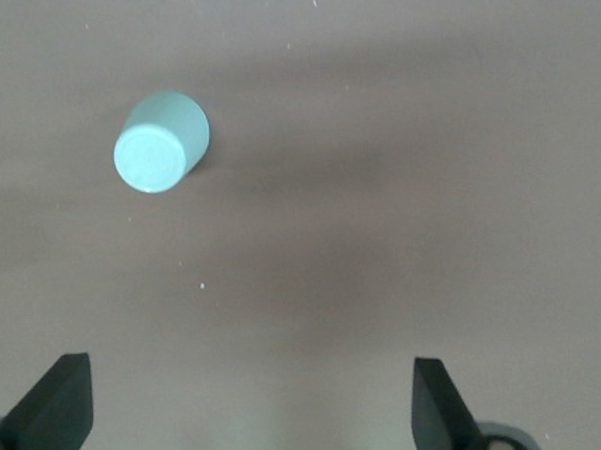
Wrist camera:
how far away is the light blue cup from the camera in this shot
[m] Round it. 0.42 m
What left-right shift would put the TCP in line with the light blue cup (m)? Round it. left: 0.09 m
